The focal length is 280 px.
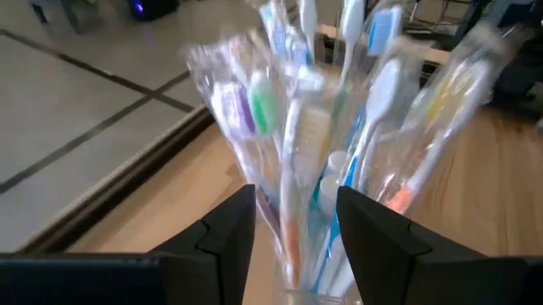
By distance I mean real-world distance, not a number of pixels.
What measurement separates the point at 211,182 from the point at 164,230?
0.073 m

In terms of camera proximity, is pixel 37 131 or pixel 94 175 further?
pixel 37 131

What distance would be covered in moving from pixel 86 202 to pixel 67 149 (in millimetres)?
1610

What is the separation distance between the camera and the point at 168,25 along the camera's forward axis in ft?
9.456

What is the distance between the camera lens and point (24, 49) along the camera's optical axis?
2.441 metres

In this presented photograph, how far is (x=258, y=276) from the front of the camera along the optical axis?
9.62 inches

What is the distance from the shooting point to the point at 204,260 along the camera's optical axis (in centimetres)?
5.3

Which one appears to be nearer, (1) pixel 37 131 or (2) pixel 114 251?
(2) pixel 114 251

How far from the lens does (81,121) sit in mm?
1743

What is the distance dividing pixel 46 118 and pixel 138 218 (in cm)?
200.7

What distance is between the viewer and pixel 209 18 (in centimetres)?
303.1

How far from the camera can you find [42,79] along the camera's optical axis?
2101 millimetres

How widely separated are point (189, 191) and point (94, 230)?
0.100 meters

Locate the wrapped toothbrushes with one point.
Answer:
(292,127)

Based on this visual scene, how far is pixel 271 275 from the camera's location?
24.5 centimetres

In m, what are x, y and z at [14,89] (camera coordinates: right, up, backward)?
(-1.891, 0.481, -1.989)

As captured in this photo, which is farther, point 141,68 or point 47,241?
point 141,68

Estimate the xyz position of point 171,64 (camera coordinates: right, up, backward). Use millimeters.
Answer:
(-849, 755, -2285)
